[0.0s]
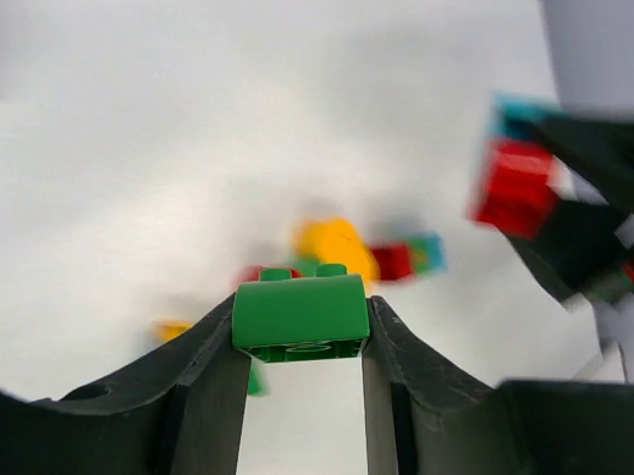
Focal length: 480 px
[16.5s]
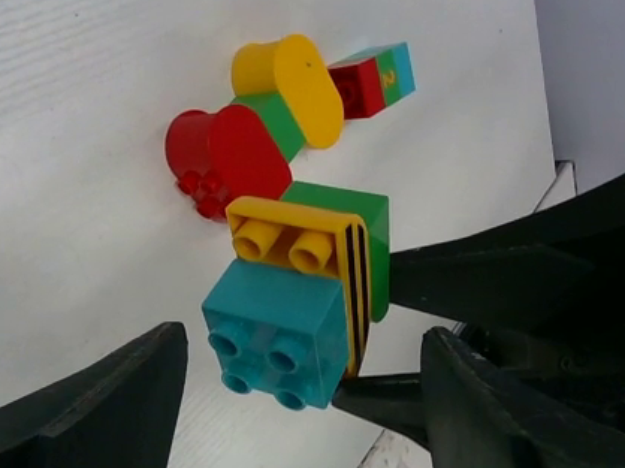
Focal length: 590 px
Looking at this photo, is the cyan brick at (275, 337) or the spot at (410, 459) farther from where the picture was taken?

the spot at (410, 459)

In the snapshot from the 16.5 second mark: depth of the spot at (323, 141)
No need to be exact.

32 cm

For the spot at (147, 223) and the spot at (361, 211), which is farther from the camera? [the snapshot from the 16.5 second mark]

the spot at (147, 223)

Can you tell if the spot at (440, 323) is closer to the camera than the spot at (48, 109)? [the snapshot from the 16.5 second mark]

no

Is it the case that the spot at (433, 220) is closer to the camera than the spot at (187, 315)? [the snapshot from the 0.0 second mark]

no

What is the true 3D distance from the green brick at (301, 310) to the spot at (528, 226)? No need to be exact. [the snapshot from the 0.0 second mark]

18 cm

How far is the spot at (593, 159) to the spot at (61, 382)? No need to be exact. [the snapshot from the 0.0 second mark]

29 cm

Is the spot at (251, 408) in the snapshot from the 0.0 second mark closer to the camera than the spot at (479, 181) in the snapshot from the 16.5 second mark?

yes

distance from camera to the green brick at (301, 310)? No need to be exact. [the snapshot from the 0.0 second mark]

11 cm

